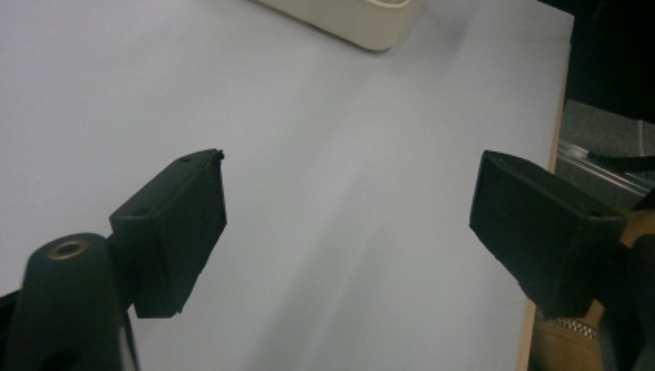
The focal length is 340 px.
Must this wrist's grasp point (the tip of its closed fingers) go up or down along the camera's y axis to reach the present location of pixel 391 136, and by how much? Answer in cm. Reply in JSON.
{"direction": "up", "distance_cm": 3.3}

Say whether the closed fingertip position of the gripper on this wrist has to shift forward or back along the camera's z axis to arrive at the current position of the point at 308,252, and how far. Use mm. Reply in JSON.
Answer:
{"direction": "forward", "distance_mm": 93}

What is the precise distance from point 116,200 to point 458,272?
0.213 metres

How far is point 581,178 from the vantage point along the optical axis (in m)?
1.233

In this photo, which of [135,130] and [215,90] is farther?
[215,90]

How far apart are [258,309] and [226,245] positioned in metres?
0.042

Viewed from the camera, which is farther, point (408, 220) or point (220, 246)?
point (408, 220)

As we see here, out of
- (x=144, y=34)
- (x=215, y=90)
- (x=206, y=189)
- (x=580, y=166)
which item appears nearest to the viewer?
(x=206, y=189)

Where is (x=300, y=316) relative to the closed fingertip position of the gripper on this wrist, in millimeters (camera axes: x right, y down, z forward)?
(-19, 75, 73)

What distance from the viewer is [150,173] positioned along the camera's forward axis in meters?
0.215

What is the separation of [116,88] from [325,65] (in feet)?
0.545

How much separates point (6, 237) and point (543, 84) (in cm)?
42.8

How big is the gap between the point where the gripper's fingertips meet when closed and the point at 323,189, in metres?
0.119

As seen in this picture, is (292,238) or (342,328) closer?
(342,328)

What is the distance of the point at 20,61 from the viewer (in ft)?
0.831

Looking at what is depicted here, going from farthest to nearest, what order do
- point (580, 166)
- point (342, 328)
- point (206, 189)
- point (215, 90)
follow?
point (580, 166), point (215, 90), point (342, 328), point (206, 189)

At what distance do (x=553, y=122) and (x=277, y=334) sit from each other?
0.289 m

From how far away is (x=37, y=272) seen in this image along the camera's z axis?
6.0cm

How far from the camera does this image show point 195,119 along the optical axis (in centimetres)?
24.4

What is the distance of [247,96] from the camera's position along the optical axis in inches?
10.35

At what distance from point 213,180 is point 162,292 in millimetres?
34

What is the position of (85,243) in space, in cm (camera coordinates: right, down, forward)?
(-4.9, 1.2, 6.7)

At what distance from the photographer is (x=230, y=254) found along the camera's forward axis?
19.4cm

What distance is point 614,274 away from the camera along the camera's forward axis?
0.225 ft

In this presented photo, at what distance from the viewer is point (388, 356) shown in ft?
0.574

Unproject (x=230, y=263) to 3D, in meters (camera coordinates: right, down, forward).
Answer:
(-0.055, 0.044, 0.191)

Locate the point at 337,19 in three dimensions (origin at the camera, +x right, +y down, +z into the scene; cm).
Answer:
(0.9, -14.5, 29.2)
